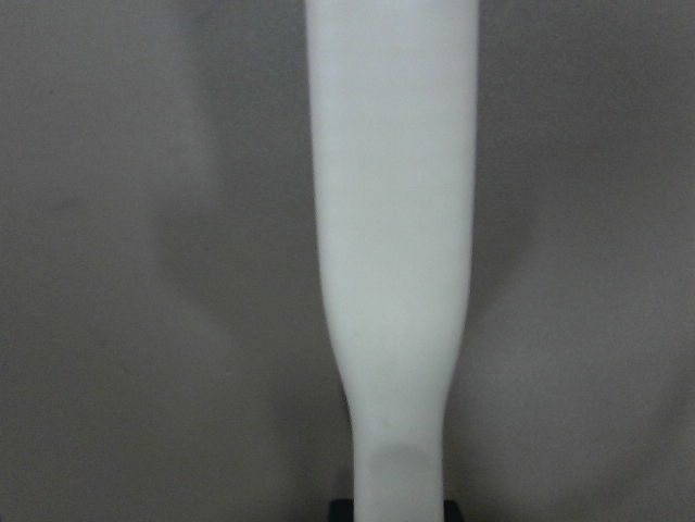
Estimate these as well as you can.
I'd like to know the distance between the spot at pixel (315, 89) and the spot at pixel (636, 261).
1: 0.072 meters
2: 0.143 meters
2
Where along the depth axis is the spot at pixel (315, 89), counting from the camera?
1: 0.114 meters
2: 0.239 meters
1
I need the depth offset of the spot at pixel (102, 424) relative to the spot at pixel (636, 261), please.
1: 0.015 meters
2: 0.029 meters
2
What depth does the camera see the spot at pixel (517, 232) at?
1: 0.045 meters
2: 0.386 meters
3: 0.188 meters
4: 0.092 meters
3
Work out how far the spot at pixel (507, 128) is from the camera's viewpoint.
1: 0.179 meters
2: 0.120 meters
1
